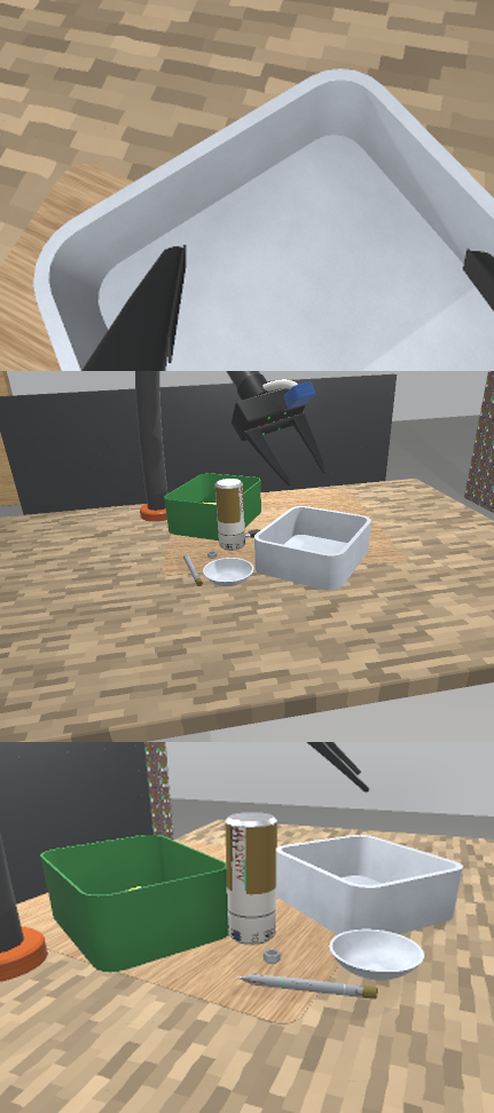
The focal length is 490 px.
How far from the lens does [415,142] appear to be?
9.22 inches

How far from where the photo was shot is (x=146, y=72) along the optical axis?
1.122ft

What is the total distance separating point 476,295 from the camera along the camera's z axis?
261 mm

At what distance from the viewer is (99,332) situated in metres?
0.257

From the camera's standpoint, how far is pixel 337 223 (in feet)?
0.927

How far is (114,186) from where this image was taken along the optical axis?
310 mm

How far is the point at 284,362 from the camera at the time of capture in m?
0.259

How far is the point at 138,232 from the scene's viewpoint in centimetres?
27.0
